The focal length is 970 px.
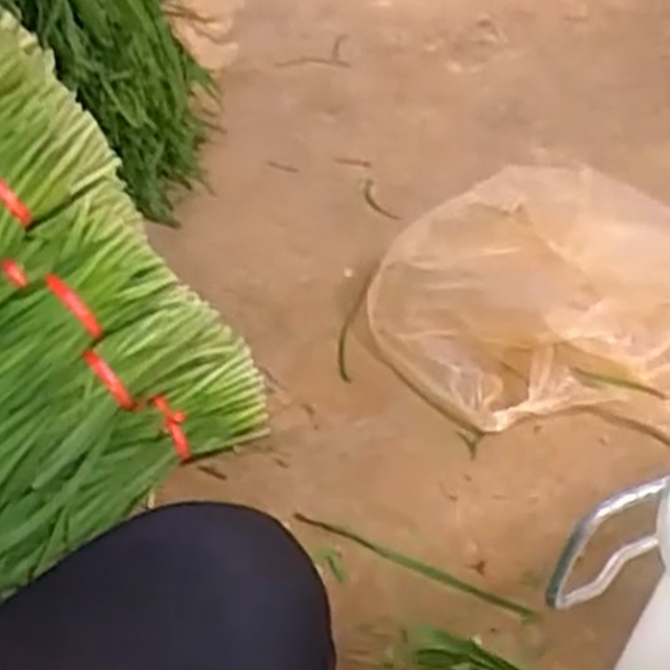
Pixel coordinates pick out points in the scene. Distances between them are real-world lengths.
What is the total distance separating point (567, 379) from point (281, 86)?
0.69 m

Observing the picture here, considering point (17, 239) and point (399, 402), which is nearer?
point (17, 239)

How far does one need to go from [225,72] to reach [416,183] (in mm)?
365

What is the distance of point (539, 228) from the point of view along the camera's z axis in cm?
110.4

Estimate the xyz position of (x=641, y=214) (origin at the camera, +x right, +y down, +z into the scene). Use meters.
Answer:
(0.368, -0.138, 1.223)

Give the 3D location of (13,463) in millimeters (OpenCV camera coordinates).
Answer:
(-282, 114, 835)

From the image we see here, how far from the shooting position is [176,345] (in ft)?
3.04

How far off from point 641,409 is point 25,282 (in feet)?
2.12

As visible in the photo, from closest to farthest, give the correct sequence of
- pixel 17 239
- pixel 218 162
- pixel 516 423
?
pixel 17 239, pixel 516 423, pixel 218 162

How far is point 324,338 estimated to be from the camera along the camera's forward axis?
44.47 inches

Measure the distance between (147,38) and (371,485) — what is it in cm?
57.1

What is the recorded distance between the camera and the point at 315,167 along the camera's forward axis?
53.96 inches

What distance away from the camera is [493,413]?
1035 mm

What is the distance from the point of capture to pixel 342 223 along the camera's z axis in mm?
1287

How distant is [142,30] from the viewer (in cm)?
115.3

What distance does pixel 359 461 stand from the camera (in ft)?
3.32

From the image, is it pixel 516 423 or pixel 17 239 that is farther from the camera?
pixel 516 423

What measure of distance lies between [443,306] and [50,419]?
0.45 m

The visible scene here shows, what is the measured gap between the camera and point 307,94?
4.840 feet

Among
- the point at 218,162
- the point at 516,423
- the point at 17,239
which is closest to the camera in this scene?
the point at 17,239

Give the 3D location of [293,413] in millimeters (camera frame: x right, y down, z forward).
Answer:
(-45, 88, 1040)

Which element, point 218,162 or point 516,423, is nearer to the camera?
point 516,423

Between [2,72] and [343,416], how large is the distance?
46.4 cm
